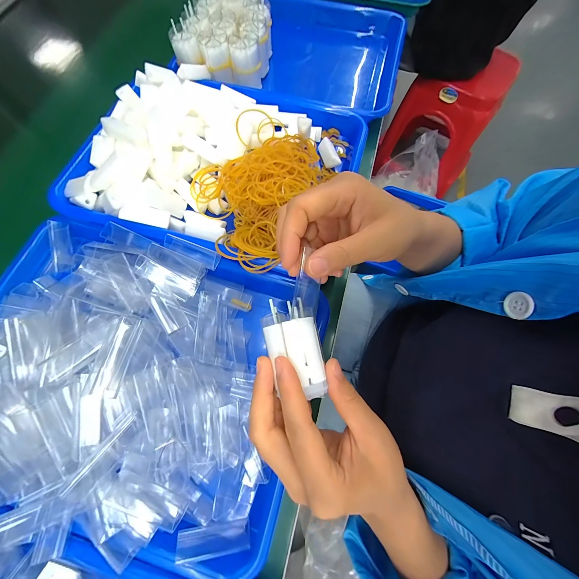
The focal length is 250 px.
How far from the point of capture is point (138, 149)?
28.4 cm

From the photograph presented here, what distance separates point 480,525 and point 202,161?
40.4 centimetres

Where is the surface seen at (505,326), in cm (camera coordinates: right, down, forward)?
(16.1, 2.8, 18.8)

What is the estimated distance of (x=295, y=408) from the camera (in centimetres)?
15.1

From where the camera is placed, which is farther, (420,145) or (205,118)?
(420,145)

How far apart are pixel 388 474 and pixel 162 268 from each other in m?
0.26

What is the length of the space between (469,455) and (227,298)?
242 millimetres

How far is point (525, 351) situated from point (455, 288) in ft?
0.24

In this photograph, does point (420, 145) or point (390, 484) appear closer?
point (390, 484)

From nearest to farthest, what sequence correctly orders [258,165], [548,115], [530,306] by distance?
[530,306], [258,165], [548,115]

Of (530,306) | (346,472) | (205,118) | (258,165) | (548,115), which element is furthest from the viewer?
(548,115)

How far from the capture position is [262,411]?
0.17 m

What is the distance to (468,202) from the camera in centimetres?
28.1

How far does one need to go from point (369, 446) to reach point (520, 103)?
59.75 inches

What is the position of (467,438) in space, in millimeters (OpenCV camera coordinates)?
(131, 109, 185)

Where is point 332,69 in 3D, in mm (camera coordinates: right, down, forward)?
(75, -383, 439)

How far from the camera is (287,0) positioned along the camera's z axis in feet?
1.45

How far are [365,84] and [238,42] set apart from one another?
201 mm

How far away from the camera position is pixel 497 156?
125.2cm

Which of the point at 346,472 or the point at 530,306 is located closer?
the point at 346,472

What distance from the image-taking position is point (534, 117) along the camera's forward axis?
1106 millimetres

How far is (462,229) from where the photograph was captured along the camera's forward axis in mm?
248

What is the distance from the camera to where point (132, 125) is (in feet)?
0.94
